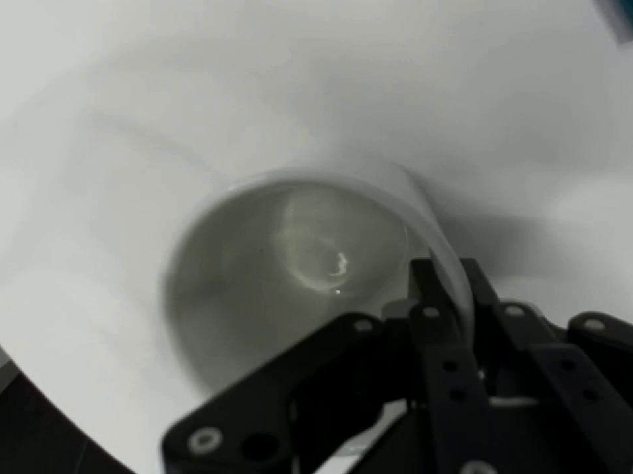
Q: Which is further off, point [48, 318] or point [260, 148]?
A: Point [48, 318]
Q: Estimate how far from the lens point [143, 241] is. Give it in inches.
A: About 9.6 inches
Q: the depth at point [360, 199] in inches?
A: About 8.1 inches
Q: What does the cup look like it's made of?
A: Glazed ceramic, or something like it
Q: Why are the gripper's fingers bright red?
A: The gripper's fingers aren't red; they are black.
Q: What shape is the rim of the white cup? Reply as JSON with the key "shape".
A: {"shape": "round"}
